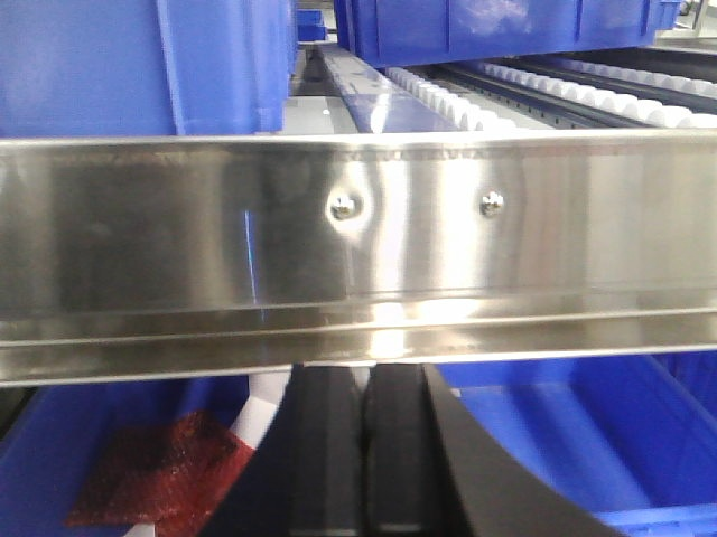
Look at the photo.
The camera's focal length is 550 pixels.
### How far does the surface at [508, 243] lie from the point of view of this shot, in m? Just the number.
0.225

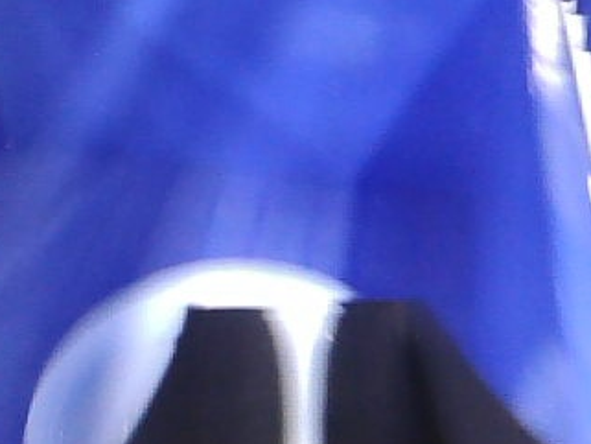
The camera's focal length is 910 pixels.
### How far does the surface at [11, 137] lie from the point of view of this shot, in m? Just the number.
0.609

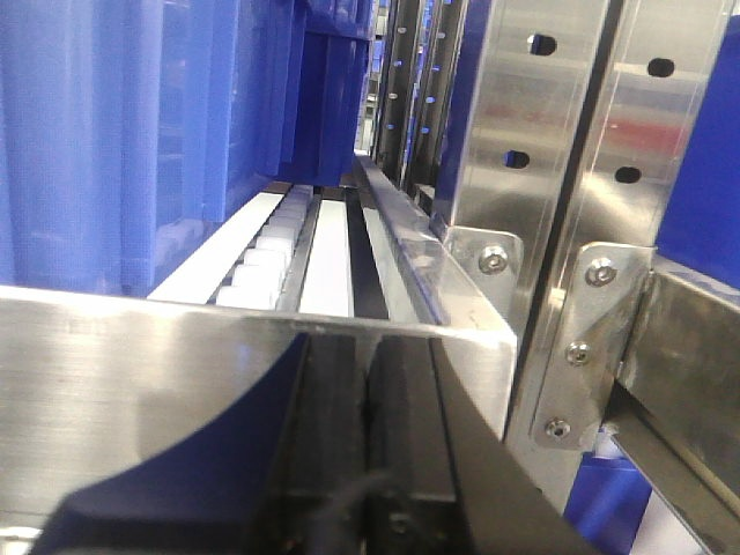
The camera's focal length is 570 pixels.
### How far does the surface at [333, 391] lie from the point of view of this shot, in m? Just the number.
0.088

